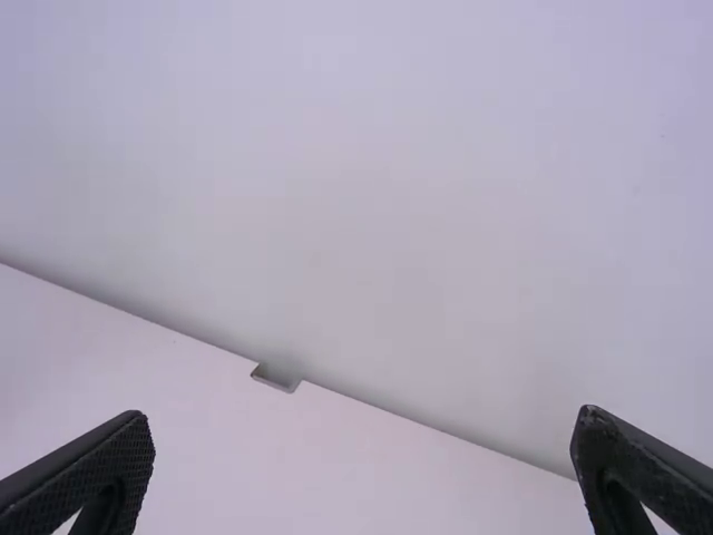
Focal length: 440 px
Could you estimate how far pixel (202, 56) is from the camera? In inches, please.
19.2
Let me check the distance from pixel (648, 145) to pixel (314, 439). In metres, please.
0.457
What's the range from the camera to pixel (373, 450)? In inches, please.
20.3
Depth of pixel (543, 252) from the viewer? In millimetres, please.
450
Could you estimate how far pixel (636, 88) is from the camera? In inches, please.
14.7
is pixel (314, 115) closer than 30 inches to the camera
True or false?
True
